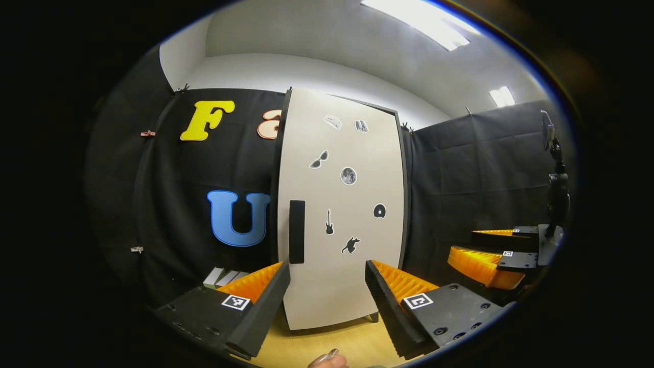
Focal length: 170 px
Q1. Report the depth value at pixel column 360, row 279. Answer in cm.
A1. 39.0 cm

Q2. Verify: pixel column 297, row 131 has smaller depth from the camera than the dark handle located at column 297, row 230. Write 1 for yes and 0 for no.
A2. 0

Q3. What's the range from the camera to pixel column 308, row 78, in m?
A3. 0.968 m

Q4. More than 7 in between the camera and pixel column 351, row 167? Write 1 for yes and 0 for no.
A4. 1

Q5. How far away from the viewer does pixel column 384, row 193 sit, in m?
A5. 0.438 m

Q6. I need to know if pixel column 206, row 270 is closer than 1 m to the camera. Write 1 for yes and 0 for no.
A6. 1

